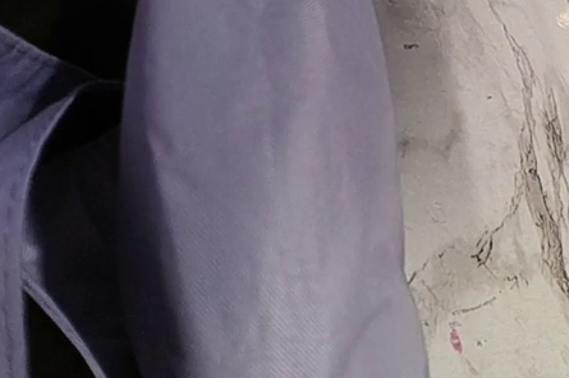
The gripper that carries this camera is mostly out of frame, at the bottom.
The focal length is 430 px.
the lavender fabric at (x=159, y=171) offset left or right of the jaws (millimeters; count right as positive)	-23
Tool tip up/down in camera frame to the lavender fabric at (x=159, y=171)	up
